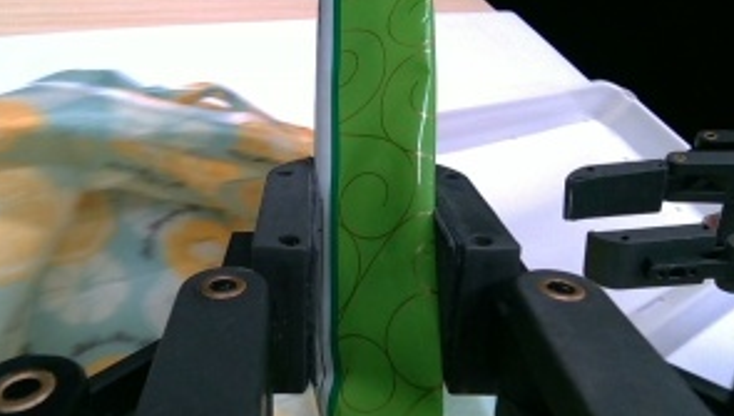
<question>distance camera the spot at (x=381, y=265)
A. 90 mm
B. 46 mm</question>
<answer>A</answer>
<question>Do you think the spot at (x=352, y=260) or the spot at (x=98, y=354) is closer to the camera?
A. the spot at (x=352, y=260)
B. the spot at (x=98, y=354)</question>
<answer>A</answer>
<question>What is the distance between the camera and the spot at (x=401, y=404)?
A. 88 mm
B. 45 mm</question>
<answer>A</answer>
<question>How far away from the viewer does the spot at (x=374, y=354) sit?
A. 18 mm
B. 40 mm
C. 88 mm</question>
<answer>C</answer>
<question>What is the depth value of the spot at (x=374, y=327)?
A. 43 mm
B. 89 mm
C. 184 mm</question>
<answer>B</answer>
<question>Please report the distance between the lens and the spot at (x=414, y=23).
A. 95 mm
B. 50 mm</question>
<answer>A</answer>
